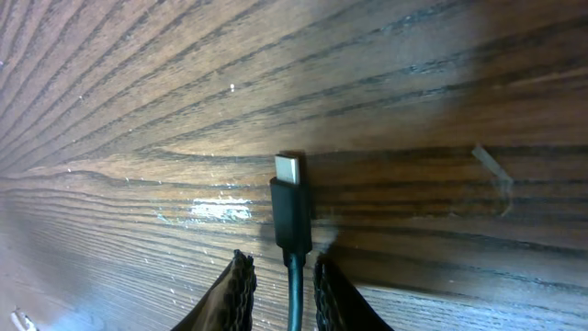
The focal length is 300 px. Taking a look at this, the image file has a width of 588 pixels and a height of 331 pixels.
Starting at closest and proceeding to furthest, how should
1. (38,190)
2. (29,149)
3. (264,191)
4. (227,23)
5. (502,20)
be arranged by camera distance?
(502,20) < (227,23) < (264,191) < (29,149) < (38,190)

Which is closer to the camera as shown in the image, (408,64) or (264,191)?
(408,64)

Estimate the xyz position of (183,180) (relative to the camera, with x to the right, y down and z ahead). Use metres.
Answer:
(-0.041, 0.006, 0.114)

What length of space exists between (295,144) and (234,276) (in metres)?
0.038

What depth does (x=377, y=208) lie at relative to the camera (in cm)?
7.7

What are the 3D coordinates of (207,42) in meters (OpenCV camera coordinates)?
(-0.022, -0.032, 0.079)

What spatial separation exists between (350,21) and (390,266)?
0.210 feet

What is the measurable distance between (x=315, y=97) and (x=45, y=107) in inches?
5.63

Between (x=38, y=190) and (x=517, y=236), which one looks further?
(x=38, y=190)

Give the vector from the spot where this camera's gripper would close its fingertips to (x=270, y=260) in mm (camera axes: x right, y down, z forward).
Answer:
(-7, 1, 15)

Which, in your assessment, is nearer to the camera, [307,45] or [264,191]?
[307,45]

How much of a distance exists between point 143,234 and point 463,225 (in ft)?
0.478

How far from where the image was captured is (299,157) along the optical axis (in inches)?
3.22

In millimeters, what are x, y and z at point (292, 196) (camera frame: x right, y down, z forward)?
(0, 9, 80)

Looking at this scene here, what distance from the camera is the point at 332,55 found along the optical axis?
65 mm

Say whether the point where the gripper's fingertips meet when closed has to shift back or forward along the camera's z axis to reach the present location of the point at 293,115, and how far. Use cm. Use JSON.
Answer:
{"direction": "back", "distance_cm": 1.8}

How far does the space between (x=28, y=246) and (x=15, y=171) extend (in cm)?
14.0

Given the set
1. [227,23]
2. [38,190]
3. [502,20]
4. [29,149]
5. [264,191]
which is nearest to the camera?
[502,20]

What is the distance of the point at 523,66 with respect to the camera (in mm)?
50

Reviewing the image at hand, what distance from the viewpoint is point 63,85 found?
0.409 ft

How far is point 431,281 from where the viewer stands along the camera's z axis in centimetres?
7.9

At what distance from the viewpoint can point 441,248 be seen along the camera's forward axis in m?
0.073

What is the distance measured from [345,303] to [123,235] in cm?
14.8

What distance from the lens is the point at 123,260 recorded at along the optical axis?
18.6 cm

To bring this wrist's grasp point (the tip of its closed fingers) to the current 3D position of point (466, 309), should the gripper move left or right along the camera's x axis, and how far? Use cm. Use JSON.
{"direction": "right", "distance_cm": 4.6}

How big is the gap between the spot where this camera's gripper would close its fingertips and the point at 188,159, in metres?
0.053

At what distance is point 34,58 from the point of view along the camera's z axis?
126mm
